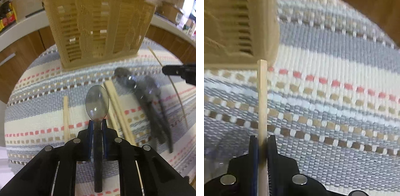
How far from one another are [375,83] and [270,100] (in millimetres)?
113

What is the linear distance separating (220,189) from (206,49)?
0.474 ft

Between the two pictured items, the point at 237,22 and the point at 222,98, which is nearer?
the point at 237,22

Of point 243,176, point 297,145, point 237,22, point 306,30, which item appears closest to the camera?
point 243,176

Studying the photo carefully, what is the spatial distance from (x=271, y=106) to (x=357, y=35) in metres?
0.136

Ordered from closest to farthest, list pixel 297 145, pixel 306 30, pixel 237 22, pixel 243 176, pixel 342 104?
pixel 243 176, pixel 237 22, pixel 297 145, pixel 342 104, pixel 306 30

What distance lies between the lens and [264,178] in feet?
0.415

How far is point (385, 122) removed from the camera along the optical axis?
7.19 inches

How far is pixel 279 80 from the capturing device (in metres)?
0.182

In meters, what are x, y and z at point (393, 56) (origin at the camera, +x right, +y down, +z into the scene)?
(0.117, -0.050, 0.216)

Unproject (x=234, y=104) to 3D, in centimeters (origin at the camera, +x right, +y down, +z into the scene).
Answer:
(-5.9, 0.6, 16.2)

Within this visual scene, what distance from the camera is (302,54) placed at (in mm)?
197

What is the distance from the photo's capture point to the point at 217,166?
0.452 ft

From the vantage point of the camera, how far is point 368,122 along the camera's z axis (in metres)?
0.180

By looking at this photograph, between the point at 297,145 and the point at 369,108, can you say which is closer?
the point at 297,145

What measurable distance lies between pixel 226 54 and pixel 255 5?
0.070 metres

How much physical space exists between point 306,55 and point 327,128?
78 millimetres

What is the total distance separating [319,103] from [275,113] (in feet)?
0.137

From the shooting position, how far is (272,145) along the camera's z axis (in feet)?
0.358

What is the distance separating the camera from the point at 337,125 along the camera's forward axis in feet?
0.571

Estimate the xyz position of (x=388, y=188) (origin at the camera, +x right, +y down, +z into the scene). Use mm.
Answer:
(89, 86, 159)

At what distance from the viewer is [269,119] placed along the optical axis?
0.544 ft

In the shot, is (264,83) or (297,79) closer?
(264,83)
